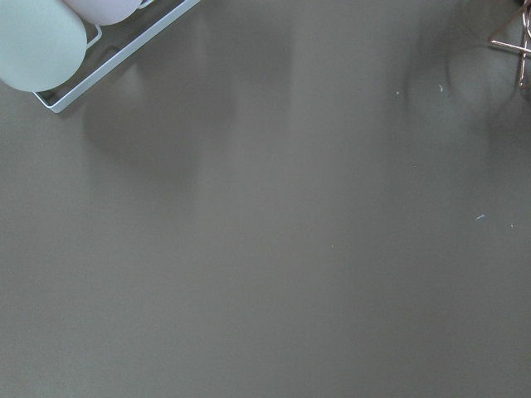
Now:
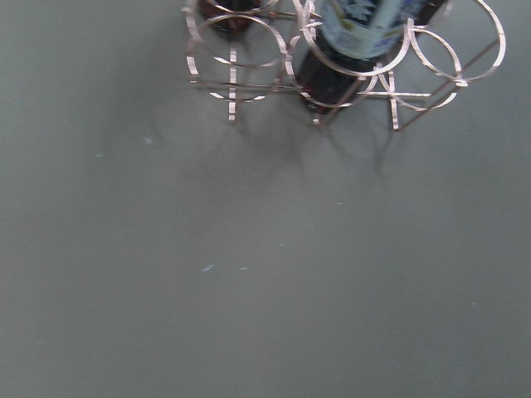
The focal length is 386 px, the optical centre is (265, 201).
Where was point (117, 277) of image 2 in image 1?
[397, 206]
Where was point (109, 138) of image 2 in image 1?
[407, 78]
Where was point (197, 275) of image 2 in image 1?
[466, 221]
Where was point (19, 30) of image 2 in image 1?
out of view
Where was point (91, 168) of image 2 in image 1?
[388, 103]
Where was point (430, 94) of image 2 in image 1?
out of view
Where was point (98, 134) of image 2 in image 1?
[398, 74]
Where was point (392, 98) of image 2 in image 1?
out of view
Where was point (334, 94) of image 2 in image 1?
out of view
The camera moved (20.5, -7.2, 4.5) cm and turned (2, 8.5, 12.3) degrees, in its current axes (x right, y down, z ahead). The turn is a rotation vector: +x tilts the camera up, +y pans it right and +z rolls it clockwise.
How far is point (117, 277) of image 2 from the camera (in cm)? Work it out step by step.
Same point in image 1: (397, 206)
Lens distortion: small
With the camera's turn undone = (397, 206) rotated by (-2, -8.5, -12.3) degrees = (336, 198)
Disparity in x = 336 - 117 = 219 px
Pixels from centre = 336 - 265 = 71 px
Depth = (focal length * move right - pixels from centre * move ahead) / disparity = (386 * 20.5 - 71 * 4.5) / 219 = (7913 - 319.5) / 219 = 7593.5 / 219 = 34.7 cm
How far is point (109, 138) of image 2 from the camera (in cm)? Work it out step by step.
Same point in image 1: (407, 78)
Lens distortion: small
With the camera's turn undone = (407, 78) rotated by (-2, -8.5, -12.3) degrees = (318, 77)
Disparity in x = 318 - 109 = 209 px
Pixels from centre = 318 - 265 = 53 px
Depth = (focal length * move right - pixels from centre * move ahead) / disparity = (386 * 20.5 - 53 * 4.5) / 209 = (7913 - 238.5) / 209 = 7674.5 / 209 = 36.7 cm
